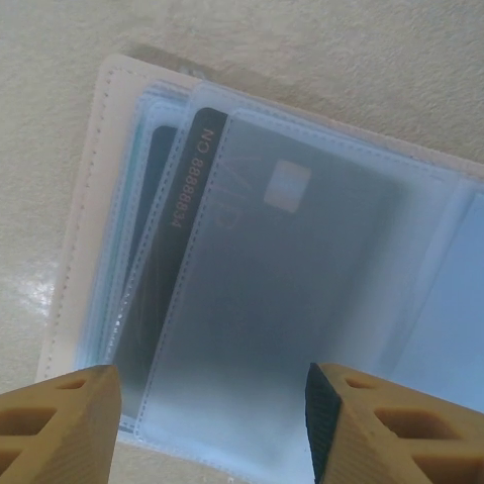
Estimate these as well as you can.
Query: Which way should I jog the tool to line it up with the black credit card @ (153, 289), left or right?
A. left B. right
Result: A
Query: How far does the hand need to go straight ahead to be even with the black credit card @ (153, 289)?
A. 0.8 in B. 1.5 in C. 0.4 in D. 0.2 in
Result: A
